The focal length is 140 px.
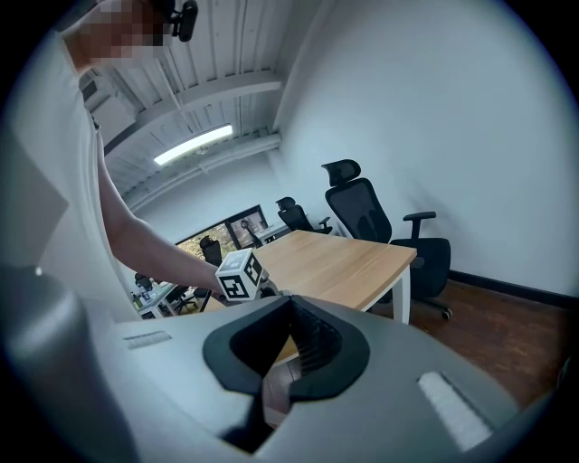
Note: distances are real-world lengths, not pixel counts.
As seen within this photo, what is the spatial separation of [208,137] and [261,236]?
1.692 metres

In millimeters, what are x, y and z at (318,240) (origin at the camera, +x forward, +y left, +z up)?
(869, -177, -68)

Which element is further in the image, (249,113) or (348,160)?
(249,113)

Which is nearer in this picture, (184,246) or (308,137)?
(308,137)

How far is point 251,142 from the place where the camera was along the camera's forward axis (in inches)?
90.36

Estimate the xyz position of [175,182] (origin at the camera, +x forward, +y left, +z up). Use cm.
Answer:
(207.0, 218.6, 91.4)

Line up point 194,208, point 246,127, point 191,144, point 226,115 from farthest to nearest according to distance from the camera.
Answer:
1. point 194,208
2. point 246,127
3. point 226,115
4. point 191,144

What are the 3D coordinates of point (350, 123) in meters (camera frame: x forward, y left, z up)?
(1.063, -0.570, 1.031)

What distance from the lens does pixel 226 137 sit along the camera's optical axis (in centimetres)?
239.7

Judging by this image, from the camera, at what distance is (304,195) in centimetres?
267.5

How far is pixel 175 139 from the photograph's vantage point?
1677 mm

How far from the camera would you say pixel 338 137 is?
1286 millimetres

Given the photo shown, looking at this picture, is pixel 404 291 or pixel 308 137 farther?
pixel 308 137

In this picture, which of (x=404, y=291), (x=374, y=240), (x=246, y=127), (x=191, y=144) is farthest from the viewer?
(x=246, y=127)

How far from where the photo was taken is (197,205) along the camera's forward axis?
2.723 metres

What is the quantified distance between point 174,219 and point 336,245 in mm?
3496

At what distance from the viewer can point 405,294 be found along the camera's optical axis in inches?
15.63

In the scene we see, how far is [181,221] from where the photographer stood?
264.8 cm

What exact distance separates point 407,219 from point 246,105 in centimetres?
274.1

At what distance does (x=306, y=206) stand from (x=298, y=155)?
1.054 metres

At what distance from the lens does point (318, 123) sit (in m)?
1.402

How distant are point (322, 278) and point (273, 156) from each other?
292.4 cm

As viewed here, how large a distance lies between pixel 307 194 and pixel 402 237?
1.776 m
